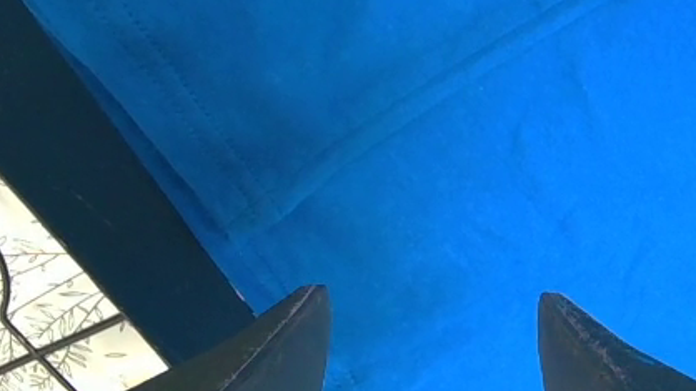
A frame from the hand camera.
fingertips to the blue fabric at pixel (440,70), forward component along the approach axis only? around 88 millimeters
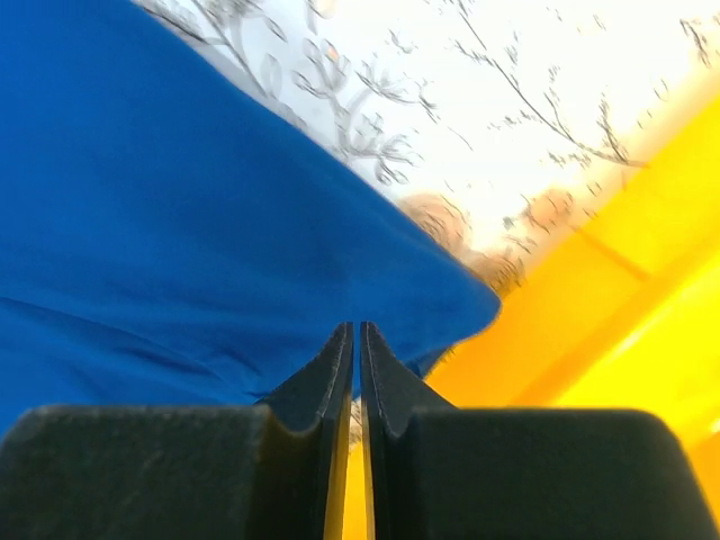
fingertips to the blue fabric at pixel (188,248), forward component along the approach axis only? around 22 millimeters
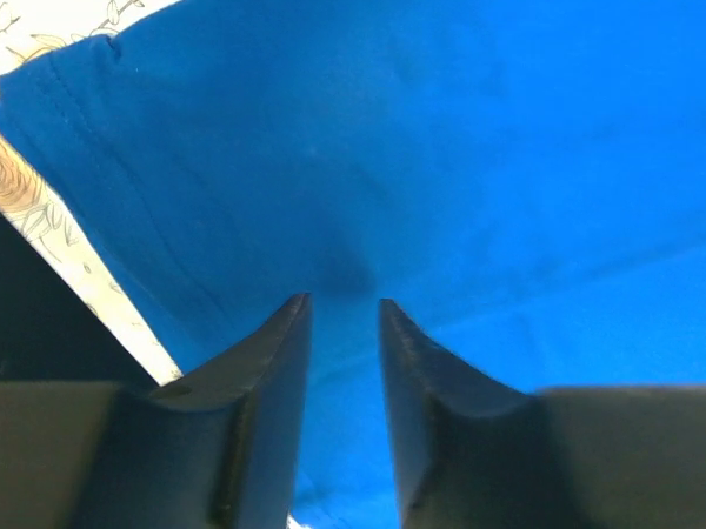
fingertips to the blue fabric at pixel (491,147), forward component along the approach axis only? around 35 millimeters
